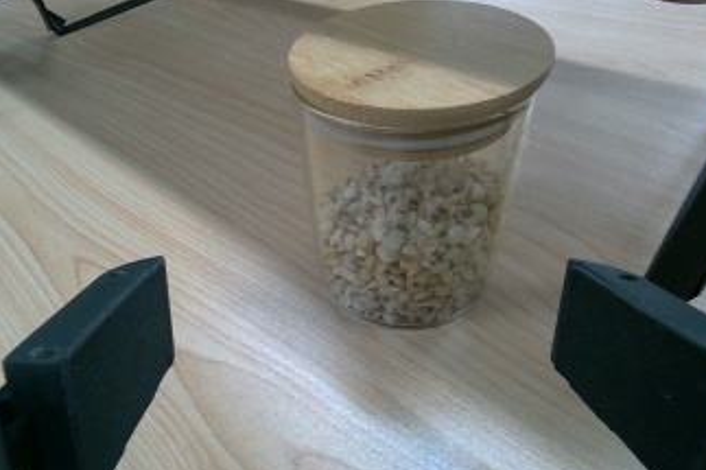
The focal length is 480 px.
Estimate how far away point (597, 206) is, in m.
0.20
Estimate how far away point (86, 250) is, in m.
0.20
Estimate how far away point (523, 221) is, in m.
0.19
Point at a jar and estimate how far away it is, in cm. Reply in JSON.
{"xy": [418, 73], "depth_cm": 11.2}
